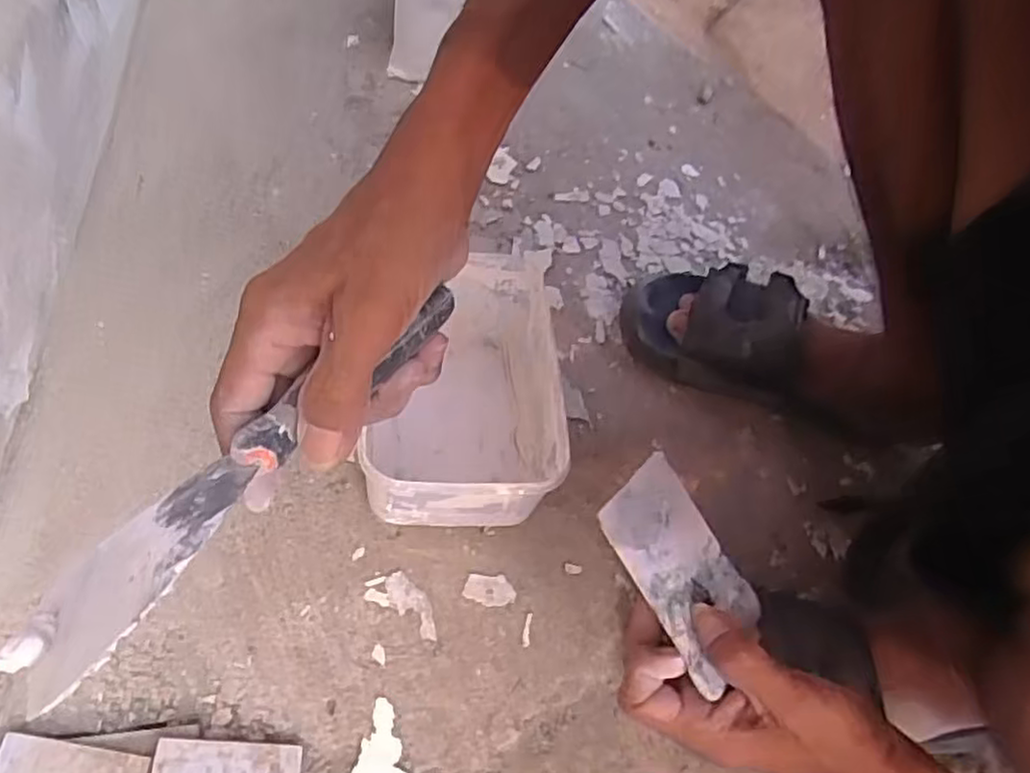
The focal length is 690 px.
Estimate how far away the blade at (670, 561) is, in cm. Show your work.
Edge pixels: (614, 495), (726, 686)
True size: about 11.6 cm
Size in the image = sqrt((726 - 614)^2 + (686 - 495)^2) = 221 px
Distance from the camera = focal length * true size / size in the image = 690 * 11.6 / 221 = 36.2 cm
